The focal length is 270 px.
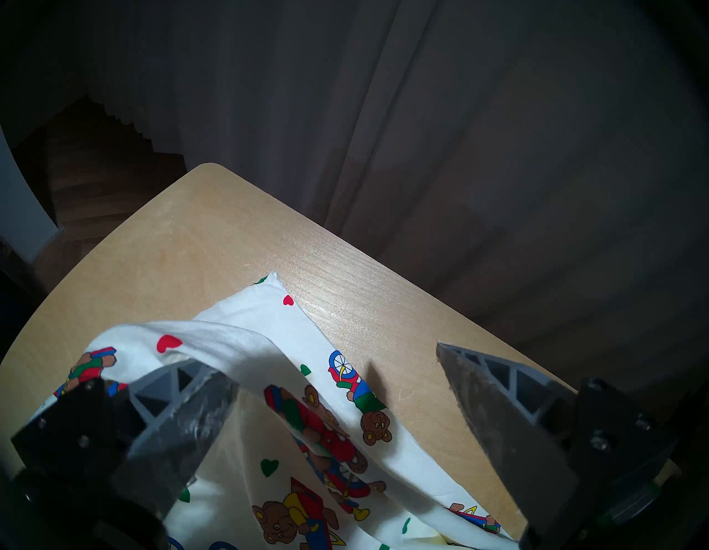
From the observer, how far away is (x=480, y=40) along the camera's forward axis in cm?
43.9

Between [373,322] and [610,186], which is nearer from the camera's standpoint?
[373,322]

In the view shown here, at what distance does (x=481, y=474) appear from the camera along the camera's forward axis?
0.213 metres

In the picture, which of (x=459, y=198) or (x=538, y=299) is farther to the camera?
(x=538, y=299)

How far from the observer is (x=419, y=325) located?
27.0 centimetres

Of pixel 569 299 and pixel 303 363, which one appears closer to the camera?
pixel 303 363

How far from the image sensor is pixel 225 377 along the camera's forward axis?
85 mm

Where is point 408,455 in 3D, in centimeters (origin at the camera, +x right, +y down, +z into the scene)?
(4.7, 14.4, 19.9)

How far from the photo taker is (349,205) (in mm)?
916

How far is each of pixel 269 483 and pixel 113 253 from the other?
0.761 ft

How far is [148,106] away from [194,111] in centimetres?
36.8

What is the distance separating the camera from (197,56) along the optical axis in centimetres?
69.2

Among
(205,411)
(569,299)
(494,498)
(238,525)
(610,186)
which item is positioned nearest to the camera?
(205,411)

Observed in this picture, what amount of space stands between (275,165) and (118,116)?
1.162 metres

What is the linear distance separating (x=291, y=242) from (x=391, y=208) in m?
0.637

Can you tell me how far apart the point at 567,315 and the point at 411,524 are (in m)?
0.945

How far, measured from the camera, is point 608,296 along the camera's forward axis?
68.2 cm

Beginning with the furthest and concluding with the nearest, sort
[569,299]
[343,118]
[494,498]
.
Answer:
1. [569,299]
2. [343,118]
3. [494,498]

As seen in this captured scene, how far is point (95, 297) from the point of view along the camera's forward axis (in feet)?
0.638

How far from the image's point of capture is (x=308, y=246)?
0.278 m

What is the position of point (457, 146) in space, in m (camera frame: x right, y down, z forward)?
(0.263, -0.309, 0.627)

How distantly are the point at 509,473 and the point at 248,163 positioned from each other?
1.093m

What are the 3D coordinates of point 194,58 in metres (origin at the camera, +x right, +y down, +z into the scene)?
(-0.479, -0.665, 0.699)
